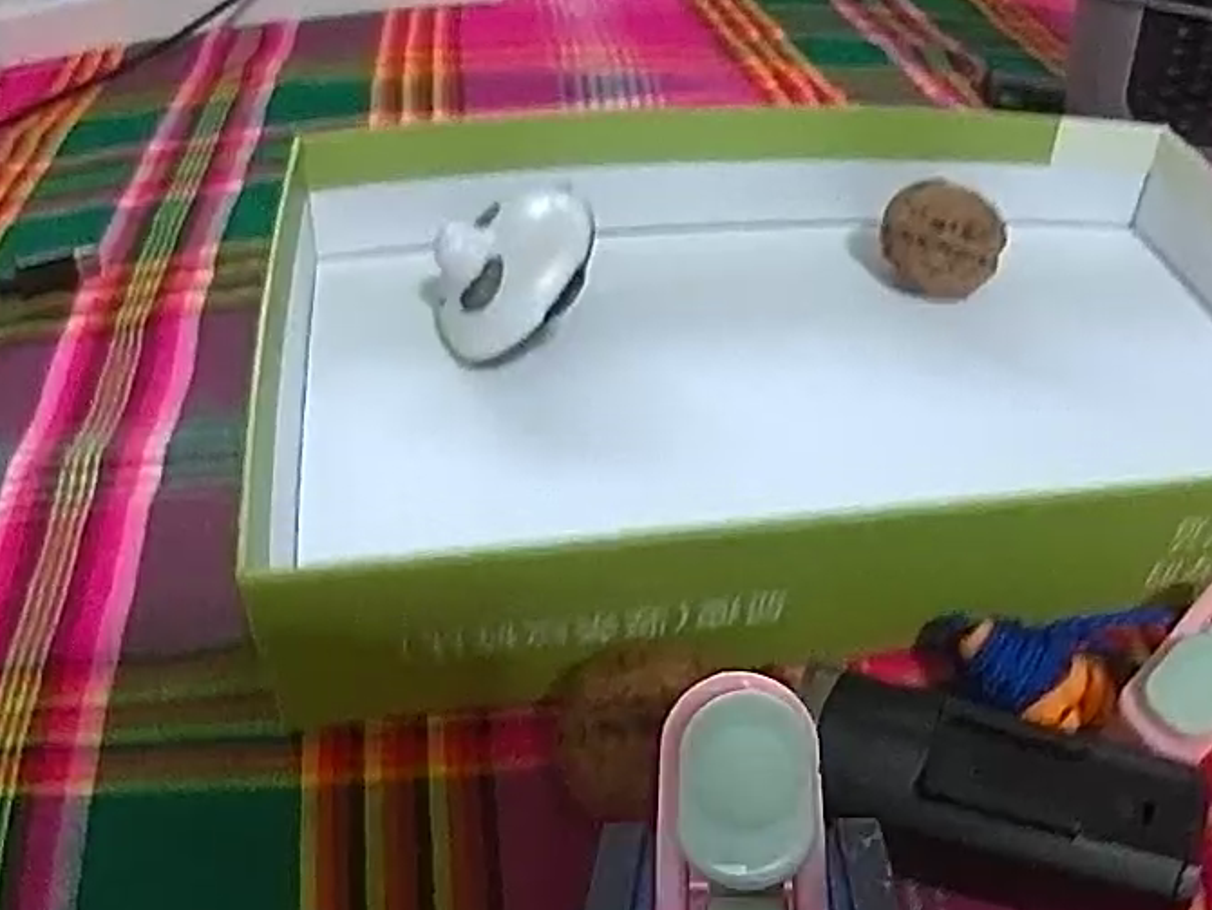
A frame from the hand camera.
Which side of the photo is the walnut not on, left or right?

left

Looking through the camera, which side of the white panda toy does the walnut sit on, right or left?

right

